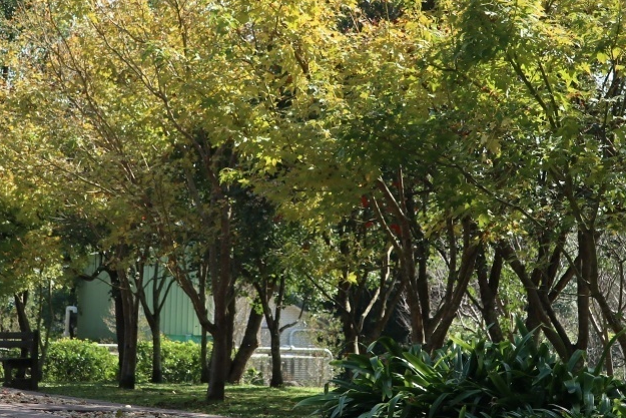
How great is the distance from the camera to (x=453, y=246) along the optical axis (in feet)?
46.4

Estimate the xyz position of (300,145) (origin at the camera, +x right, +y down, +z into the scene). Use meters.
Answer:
(-0.12, -0.64, 11.40)

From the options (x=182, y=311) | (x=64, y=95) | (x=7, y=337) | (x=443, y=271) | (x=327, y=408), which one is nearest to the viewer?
(x=327, y=408)

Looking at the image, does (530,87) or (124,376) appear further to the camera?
(124,376)

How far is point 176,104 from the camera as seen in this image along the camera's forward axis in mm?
14523

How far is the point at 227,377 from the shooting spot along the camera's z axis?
2477cm

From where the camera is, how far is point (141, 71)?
14.5 meters

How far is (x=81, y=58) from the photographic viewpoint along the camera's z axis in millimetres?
15768

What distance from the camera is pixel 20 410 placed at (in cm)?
1185

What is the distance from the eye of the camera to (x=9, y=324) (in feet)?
149

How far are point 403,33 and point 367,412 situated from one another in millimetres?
4379

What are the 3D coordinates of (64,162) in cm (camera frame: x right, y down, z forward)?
(-370, -69, 1681)

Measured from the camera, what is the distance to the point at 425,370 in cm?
943

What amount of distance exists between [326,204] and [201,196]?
4.84 meters

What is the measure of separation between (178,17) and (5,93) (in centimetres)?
574

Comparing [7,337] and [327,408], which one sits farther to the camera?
[7,337]

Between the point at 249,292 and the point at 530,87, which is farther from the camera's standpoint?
the point at 249,292

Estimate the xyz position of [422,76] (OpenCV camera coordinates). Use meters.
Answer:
(1.07, -1.30, 11.12)

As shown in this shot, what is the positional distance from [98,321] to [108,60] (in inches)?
1122

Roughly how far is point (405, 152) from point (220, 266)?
6.13 meters

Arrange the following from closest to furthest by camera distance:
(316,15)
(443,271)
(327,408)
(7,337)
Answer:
(327,408), (316,15), (7,337), (443,271)

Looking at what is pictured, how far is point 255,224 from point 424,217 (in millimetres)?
3263

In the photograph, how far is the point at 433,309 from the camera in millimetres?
25624
